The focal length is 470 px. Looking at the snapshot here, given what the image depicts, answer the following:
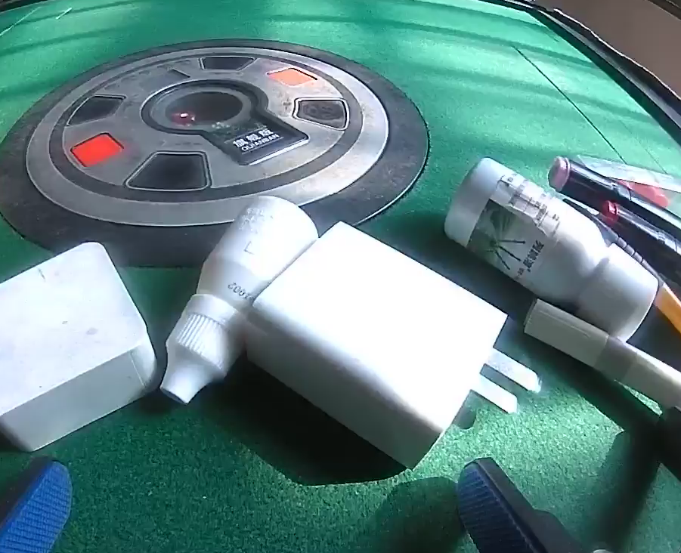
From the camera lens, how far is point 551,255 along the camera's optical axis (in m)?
0.14

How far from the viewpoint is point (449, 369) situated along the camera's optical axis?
0.349ft

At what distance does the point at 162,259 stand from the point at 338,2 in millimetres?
389

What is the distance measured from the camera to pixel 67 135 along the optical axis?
0.676 feet

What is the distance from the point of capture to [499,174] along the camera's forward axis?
154 mm

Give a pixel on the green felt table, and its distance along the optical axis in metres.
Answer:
(423, 54), 0.328 metres

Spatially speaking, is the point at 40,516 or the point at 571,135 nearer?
the point at 40,516

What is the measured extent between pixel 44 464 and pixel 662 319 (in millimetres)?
221

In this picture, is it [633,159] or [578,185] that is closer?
[578,185]

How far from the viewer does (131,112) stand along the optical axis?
0.22 meters

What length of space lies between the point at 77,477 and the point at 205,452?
1.43 inches

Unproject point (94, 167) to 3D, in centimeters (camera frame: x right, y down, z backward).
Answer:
(-11.0, -5.3, -18.7)

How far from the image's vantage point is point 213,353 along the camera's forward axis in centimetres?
11.4

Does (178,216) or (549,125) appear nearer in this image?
(178,216)

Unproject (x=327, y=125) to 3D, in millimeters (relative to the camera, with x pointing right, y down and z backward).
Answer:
(-5, -77, -227)

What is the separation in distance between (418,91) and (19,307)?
252 mm

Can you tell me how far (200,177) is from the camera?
187 millimetres

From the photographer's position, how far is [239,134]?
0.701 feet
